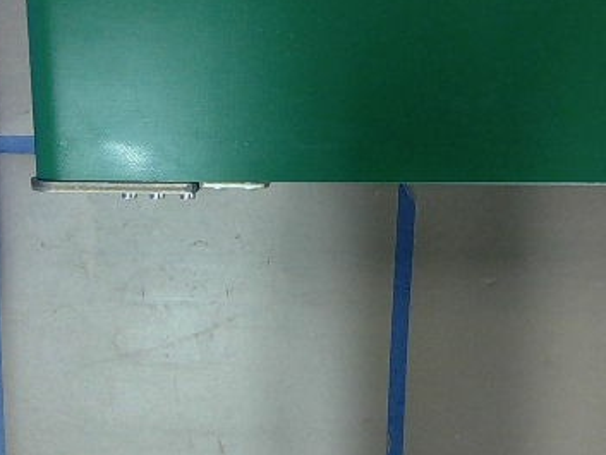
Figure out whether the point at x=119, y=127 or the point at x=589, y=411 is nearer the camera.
The point at x=119, y=127, by the look of it.
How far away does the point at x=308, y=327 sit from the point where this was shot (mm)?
Its depth is about 467 millimeters.
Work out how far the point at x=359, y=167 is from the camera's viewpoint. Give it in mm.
Around 379 millimeters.
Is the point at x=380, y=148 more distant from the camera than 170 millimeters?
yes
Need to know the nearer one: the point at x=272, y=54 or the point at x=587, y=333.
It's the point at x=272, y=54.
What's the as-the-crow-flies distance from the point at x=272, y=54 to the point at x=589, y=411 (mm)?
Straight line: 286 millimeters.
